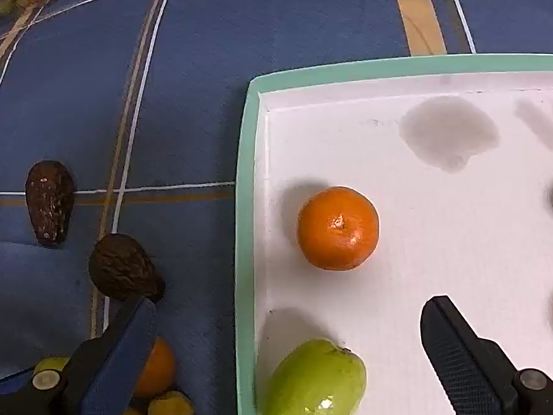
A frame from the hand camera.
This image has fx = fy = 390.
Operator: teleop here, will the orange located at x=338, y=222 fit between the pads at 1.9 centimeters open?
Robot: no
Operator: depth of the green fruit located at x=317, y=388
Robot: approximately 13.9 centimeters
